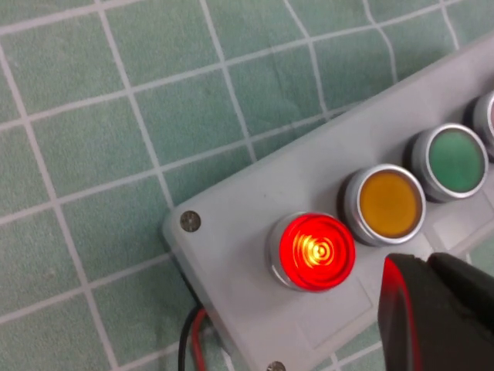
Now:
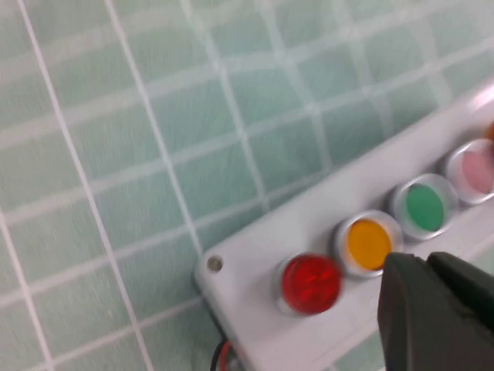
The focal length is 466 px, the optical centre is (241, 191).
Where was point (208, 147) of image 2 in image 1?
[181, 73]
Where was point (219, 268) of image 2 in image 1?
[196, 227]
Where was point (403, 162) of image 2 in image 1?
[426, 105]
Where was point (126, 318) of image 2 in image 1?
[73, 278]
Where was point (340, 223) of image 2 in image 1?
[352, 177]
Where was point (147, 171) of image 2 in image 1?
[104, 99]
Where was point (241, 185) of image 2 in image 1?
[220, 124]
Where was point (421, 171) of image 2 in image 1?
[446, 118]
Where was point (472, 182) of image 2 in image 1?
out of view
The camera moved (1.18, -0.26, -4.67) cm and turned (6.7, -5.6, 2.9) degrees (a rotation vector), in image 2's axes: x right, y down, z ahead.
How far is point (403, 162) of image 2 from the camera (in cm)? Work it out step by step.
Match in image 1: (426, 105)
Lens distortion: small
Corrected for the turn = (426, 105) rotated by (-6.7, 5.6, -2.9) degrees = (474, 147)
Parallax in x = 474 − 403 = 71 px
Pixels from centre = 474 − 241 = 233 px
Depth = (focal length × move right − pixels from centre × move ahead) ÷ parallax = (466 × 1.18 − 233 × (-4.67)) ÷ 71 = (549.88 − (-1088.11)) ÷ 71 = 1637.99 ÷ 71 = 23.1 cm
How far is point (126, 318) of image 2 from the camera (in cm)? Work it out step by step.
Match in image 1: (73, 278)
Lens distortion: small
Corrected for the turn = (73, 278) rotated by (-6.7, 5.6, -2.9) degrees = (125, 340)
Parallax in y = 340 − 318 = 22 px
Pixels from centre = 340 − 191 = 149 px
Depth = (focal length × move down − pixels from centre × move ahead) ÷ parallax = (466 × (-0.26) − 149 × (-4.67)) ÷ 22 = (-121.16 − (-695.83)) ÷ 22 = 574.67 ÷ 22 = 26.1 cm
